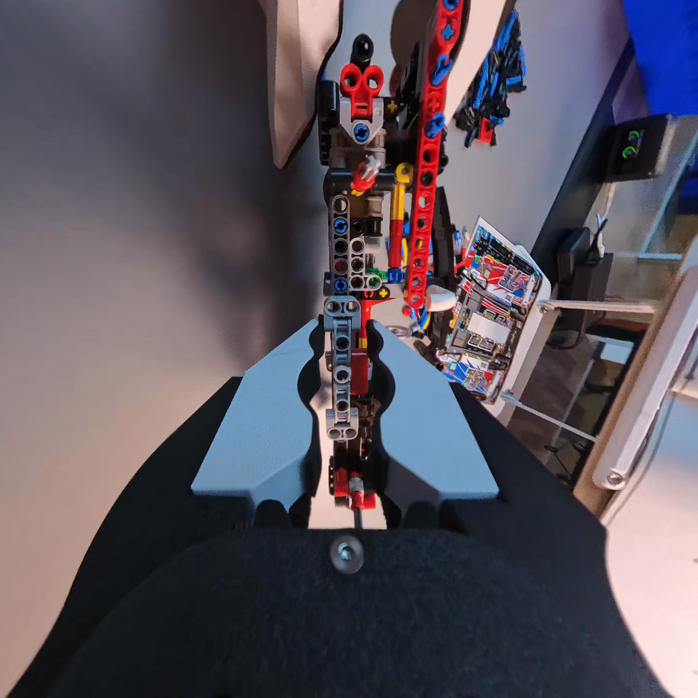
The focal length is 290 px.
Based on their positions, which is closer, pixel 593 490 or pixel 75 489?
pixel 75 489

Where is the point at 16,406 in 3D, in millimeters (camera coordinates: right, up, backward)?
(-161, -28, -141)

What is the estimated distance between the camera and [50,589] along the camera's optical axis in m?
0.17

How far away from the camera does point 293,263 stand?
7.98 inches

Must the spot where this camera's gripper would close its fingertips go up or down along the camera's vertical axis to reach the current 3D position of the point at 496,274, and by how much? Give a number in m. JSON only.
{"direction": "up", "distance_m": 0.074}

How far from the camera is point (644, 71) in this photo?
0.42 meters

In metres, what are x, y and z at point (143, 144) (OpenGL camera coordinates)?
(-0.099, 0.099, -0.141)

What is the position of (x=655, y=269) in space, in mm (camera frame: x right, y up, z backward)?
(3474, 897, -3322)

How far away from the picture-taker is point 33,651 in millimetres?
176

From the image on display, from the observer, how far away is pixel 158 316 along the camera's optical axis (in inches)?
6.51

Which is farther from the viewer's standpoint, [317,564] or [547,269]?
[547,269]

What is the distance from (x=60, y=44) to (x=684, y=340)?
0.43m

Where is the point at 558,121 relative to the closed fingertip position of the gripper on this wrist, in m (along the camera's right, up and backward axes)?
(0.243, 0.250, -0.188)

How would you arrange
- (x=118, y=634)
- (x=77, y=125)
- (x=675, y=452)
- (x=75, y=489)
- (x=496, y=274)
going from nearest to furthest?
(x=118, y=634), (x=77, y=125), (x=75, y=489), (x=675, y=452), (x=496, y=274)

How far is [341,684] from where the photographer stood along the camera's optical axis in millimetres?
37

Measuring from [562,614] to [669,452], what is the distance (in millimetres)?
312

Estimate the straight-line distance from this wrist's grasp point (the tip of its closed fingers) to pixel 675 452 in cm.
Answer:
30.1

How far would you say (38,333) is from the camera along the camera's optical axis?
0.456ft

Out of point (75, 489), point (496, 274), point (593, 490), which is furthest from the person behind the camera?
point (496, 274)

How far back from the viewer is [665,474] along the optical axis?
0.24 metres

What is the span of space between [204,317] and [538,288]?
407mm

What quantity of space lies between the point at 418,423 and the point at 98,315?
167mm

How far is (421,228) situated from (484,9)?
0.09 meters

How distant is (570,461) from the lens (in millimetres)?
2950

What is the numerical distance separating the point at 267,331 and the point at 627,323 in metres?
2.52

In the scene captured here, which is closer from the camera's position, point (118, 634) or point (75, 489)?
point (118, 634)

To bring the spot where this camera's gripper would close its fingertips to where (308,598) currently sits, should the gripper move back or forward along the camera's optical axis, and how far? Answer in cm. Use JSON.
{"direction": "back", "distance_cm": 10.8}
